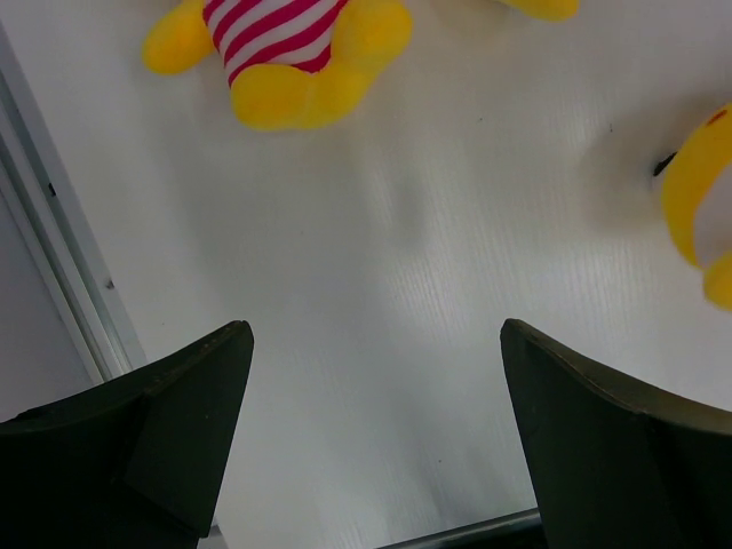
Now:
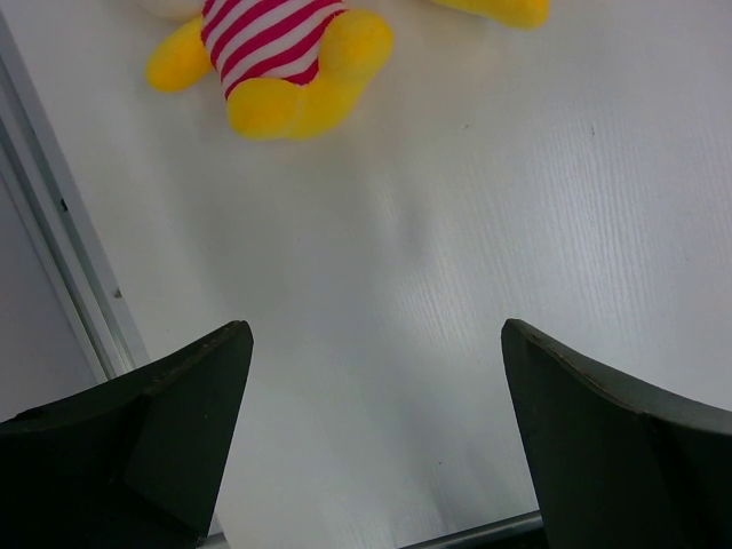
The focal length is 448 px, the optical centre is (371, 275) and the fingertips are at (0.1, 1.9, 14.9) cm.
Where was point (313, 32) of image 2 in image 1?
[326, 16]
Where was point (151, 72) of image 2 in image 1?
[148, 52]
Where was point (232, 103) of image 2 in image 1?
[237, 90]
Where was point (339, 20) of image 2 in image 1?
[354, 3]
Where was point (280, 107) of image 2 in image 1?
[289, 96]
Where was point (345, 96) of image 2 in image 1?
[358, 85]
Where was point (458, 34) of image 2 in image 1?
[478, 22]
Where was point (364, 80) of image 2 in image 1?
[378, 68]
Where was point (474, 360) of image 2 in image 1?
[470, 357]
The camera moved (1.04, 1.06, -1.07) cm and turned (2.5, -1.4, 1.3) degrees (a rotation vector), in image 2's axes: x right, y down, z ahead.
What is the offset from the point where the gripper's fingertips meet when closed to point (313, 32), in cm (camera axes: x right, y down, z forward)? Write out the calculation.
Same point in image 1: (326, 16)
Lens distortion: small
Corrected for the turn = (326, 16) rotated by (-2.5, 1.4, -1.3) degrees = (332, 43)
Disparity in x = 332 − 313 = 19 px
Pixels from centre = 332 − 371 = -39 px
Depth = (focal length × move right − pixels from centre × move ahead) / disparity = (448 × 1.04 − (-39) × (-1.07)) / 19 = (465.92 − 41.73) / 19 = 424.19 / 19 = 22.3 cm
Right of the camera = (x − centre x) × depth / focal length = (313 − 371) × 22.3 / 448 = -2.9 cm
Down from the camera = (y − centre y) × depth / focal length = (32 − 275) × 22.3 / 448 = -12.1 cm
From the fingertips = (right, down, depth) − fingertips = (-2.9, -12.1, 22.3) − (0.1, 1.9, 14.9) = (-3.0, -14.0, 7.4) cm
Between the fingers? no
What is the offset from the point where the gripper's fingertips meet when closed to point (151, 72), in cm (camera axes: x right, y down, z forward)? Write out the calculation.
Same point in image 1: (148, 52)
Lens distortion: small
Corrected for the turn = (148, 52) rotated by (-2.5, 1.4, -1.3) degrees = (161, 83)
Disparity in y = 83 − 72 = 11 px
Pixels from centre = 83 − 275 = -192 px
Depth = (focal length × move down − pixels from centre × move ahead) / disparity = (448 × 1.06 − (-192) × (-1.07)) / 11 = (474.88 − 205.44) / 11 = 269.44 / 11 = 24.5 cm
Right of the camera ≈ -12.2 cm
Down from the camera ≈ -11.2 cm
From the fingertips = (right, down, depth) − fingertips = (-12.2, -11.2, 24.5) − (0.1, 1.9, 14.9) = (-12.3, -13.1, 9.6) cm
Between the fingers? no
